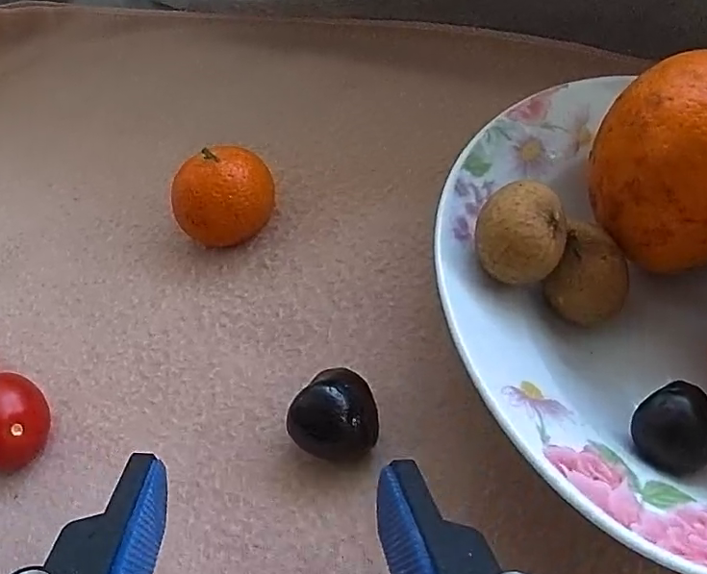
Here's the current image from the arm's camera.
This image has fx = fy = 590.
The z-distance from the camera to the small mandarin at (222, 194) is 193 millimeters.
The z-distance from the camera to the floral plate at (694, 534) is 106 millimeters.
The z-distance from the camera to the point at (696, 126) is 126 millimeters.
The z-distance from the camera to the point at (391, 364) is 172 millimeters.
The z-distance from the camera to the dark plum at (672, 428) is 128 millimeters.
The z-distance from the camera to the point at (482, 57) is 251 millimeters.
